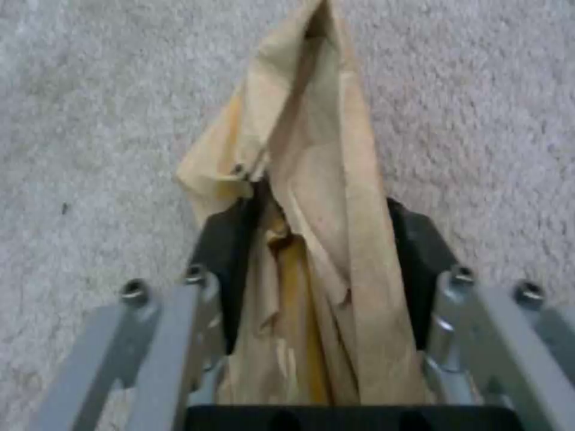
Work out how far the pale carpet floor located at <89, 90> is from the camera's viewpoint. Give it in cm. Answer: About 14.4 cm.
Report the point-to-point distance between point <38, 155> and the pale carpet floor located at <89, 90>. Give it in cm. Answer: About 3.4 cm.
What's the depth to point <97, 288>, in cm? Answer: About 12.8 cm.
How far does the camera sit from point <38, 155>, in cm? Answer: About 14.1 cm.
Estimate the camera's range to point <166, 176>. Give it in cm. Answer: About 13.5 cm.
